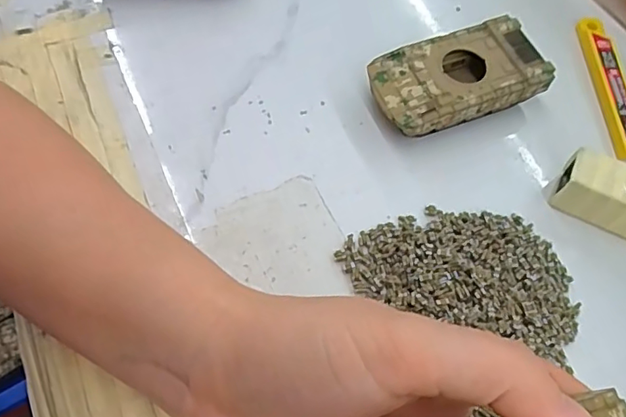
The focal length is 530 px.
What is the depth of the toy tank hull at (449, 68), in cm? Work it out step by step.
Edge pixels: (377, 104), (537, 50)
True size ≈ 9.7 cm
Size in pixels = √((537 − 377)² + (104 − 50)²) = 169 px
Distance = focal length × true size ÷ size in pixels = 530 × 9.7 ÷ 169 = 30.4 cm
